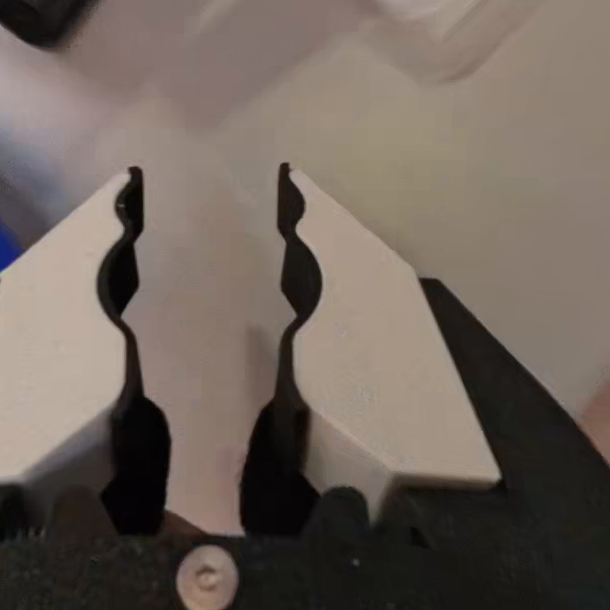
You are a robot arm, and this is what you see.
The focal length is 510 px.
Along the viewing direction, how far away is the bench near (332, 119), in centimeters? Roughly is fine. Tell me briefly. Around 21 centimeters.
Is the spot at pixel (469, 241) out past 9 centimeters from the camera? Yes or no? Yes
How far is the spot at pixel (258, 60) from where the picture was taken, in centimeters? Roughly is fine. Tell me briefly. Roughly 23 centimeters from the viewpoint.
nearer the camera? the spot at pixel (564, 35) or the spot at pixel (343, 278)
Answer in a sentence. I'd say the spot at pixel (343, 278).
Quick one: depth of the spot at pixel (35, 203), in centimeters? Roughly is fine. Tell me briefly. Looks like 25 centimeters.
